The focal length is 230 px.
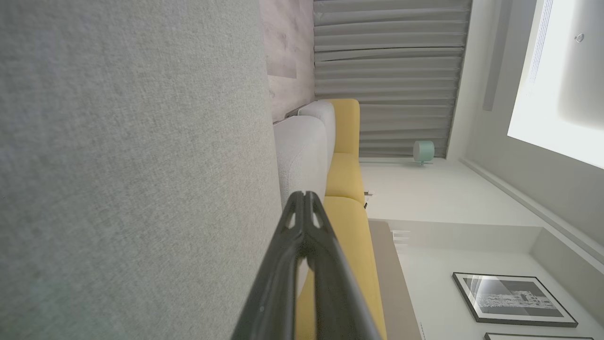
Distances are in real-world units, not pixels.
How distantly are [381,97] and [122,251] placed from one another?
146.58 inches

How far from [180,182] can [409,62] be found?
3769mm

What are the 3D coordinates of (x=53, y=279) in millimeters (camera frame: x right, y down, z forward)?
(-100, 40, 87)

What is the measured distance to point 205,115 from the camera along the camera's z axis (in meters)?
0.180

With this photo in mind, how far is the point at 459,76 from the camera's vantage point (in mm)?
3118

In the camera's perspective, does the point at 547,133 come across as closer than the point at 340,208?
No

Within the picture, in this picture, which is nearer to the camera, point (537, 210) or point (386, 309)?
point (386, 309)

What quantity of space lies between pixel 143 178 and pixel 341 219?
1416 mm

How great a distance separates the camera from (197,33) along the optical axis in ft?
0.560

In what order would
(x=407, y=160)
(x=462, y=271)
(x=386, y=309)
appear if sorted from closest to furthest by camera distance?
1. (x=386, y=309)
2. (x=462, y=271)
3. (x=407, y=160)

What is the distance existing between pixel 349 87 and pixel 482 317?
3.040m

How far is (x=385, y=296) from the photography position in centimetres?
128.3

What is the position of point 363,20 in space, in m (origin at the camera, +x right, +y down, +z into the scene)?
(0.828, -2.160, 3.058)

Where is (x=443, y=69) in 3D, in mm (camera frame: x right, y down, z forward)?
(1956, -1534, 3123)

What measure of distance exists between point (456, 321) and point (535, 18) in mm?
2931

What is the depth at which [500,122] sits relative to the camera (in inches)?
106.99

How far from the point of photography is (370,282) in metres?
1.026

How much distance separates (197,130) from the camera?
0.560 ft

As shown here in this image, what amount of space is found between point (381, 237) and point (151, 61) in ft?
6.185

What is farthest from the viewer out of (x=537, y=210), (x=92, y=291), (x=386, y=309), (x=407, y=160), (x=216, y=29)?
(x=407, y=160)

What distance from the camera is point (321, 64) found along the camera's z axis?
10.953ft

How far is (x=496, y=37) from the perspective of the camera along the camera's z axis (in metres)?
2.806
